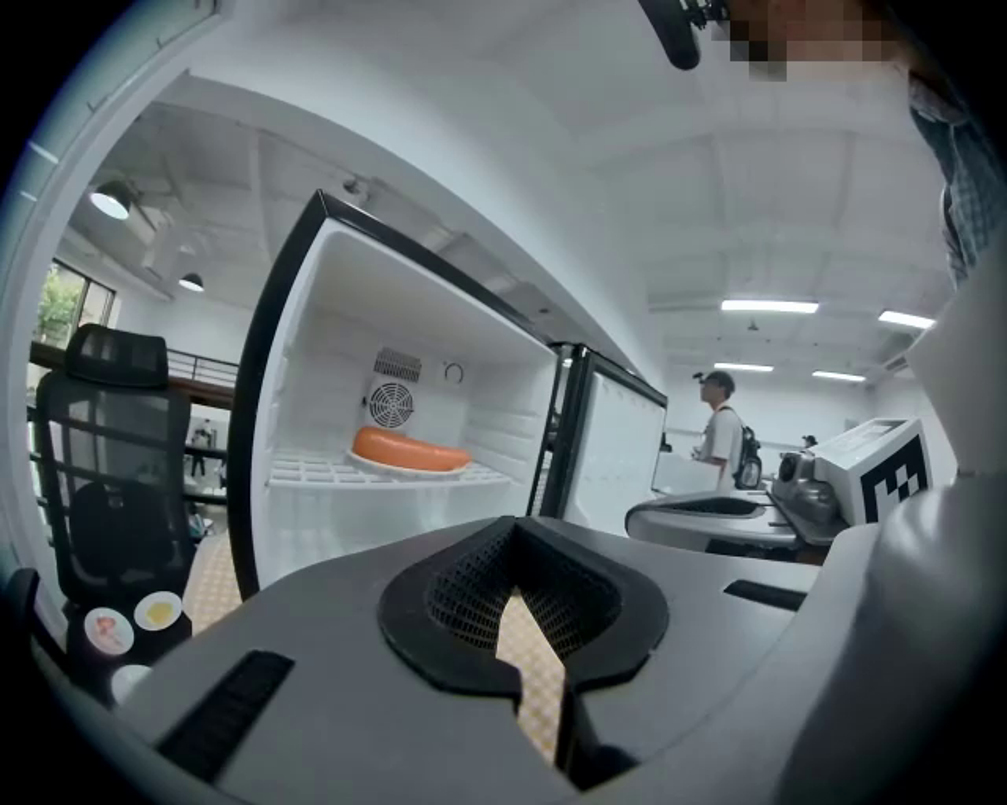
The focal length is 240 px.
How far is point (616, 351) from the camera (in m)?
2.982
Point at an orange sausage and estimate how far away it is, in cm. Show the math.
Pixel: (411, 450)
Opposite edges: (355, 439), (460, 469)
Apparent span = sqrt((460 - 355)^2 + (469 - 439)^2) = 109 px
True span: about 15.2 cm
Distance from the camera = focal length * true span / apparent span = 240 * 15.2 / 109 = 33.5 cm
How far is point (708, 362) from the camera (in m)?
4.484
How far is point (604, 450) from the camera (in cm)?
45.3
